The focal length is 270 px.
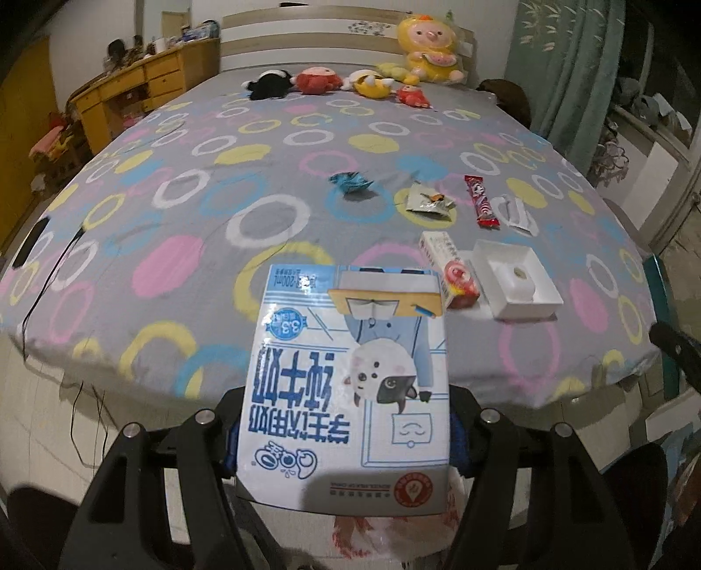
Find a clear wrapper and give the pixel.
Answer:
(515, 215)

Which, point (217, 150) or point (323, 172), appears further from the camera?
point (217, 150)

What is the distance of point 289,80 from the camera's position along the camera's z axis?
2.502 feet

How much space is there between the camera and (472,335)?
9.85 inches

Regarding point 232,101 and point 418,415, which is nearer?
point 418,415

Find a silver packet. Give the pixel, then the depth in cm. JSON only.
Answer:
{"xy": [427, 202], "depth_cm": 36.0}

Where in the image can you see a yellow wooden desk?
(131, 97)

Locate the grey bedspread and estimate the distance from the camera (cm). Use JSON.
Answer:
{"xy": [183, 246], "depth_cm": 29.5}

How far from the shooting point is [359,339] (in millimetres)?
83

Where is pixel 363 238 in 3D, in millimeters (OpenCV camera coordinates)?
(21, -68, 321)

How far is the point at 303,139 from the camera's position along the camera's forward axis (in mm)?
494

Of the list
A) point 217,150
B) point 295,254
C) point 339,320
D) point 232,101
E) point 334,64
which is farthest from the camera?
point 334,64

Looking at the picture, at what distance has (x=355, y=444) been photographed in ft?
0.221

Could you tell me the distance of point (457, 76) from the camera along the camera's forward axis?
3.685 feet

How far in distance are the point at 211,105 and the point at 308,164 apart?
721 millimetres

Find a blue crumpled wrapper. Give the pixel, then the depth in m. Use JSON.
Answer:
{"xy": [353, 183], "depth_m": 0.358}

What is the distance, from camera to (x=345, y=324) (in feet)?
0.281

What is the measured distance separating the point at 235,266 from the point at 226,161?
0.286 meters

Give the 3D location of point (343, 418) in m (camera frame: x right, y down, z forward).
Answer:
(-0.001, 0.035, 0.071)

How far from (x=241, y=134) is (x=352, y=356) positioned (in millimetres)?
641

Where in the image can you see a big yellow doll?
(432, 48)

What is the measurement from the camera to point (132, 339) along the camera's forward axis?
0.712 feet

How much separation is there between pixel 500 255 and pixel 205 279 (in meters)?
0.364
